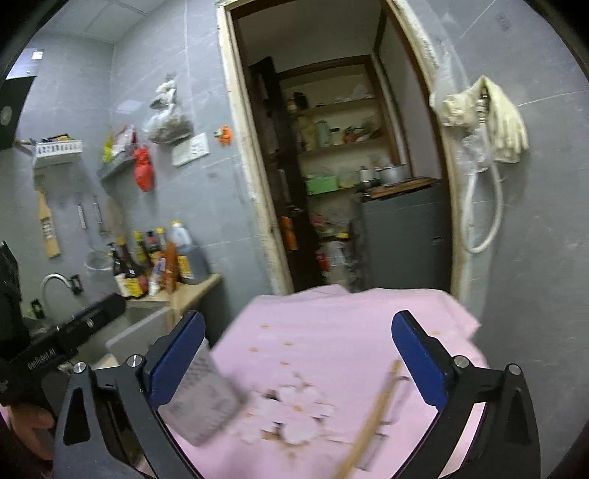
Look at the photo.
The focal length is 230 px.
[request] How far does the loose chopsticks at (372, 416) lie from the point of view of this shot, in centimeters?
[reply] Depth: 21.9cm.
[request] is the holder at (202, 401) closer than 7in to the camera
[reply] no
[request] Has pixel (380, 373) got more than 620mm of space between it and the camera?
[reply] no
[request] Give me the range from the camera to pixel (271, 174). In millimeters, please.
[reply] 855mm.
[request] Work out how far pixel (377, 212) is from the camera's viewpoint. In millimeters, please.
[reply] Around 1037mm.
